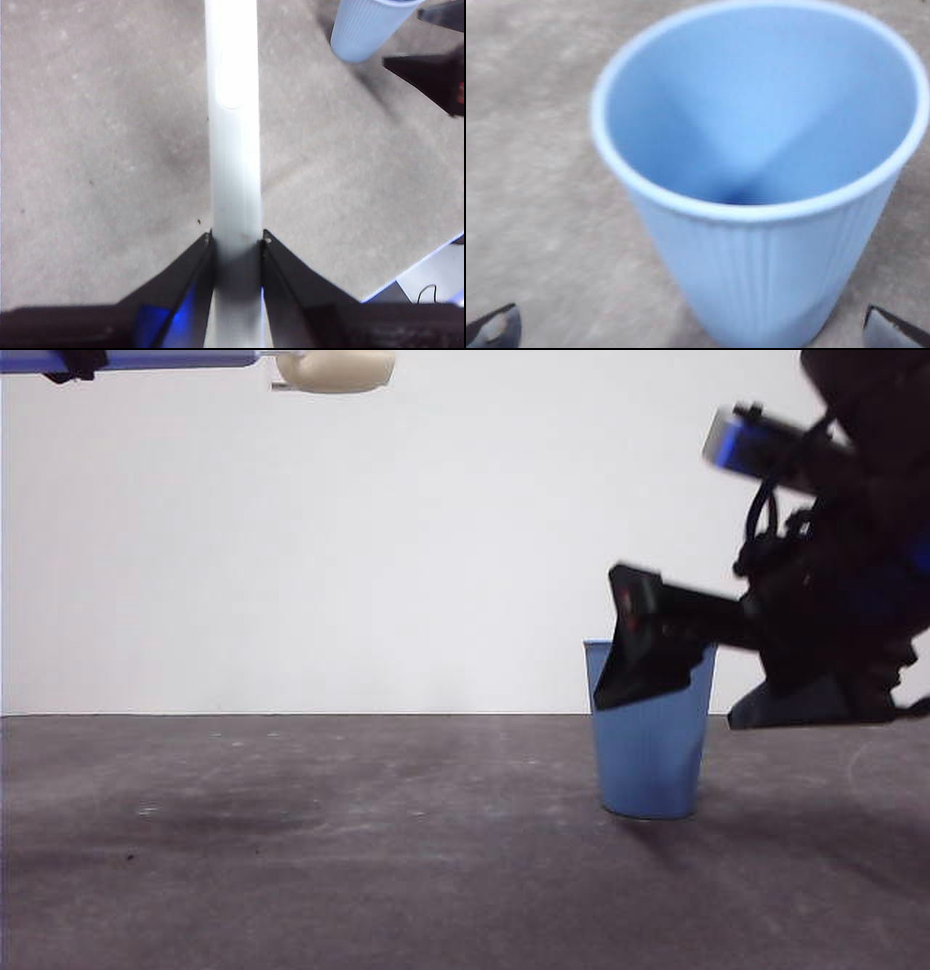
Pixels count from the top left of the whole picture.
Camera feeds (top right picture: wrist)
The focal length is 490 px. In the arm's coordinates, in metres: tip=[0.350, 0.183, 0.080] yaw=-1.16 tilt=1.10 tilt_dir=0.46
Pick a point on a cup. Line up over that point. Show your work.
Cup: pixel (764, 180)
Spot straight below the gripper: (694, 317)
Error right in the picture ~ 0.026 m
Error up in the picture ~ 0.066 m
Picture right, in the arm's axes = (cos(yaw), sin(yaw)) = (cos(-1.16), sin(-1.16)) = (0.399, -0.917)
Picture up, in the arm's axes = (-sin(yaw), cos(yaw)) = (0.917, 0.399)
Move = error right * picture right + error up * picture up = 0.026 * (0.399, -0.917) + 0.066 * (0.917, 0.399) = (0.071, 0.002) m
New position = tip + move = (0.350, 0.183) + (0.071, 0.002) = (0.421, 0.185) m
Length of the move = sqrt(0.071**2 + 0.002**2) = 0.071 m
Lined up already (within 0.02 m)? 0.071 >= 0.02, so no
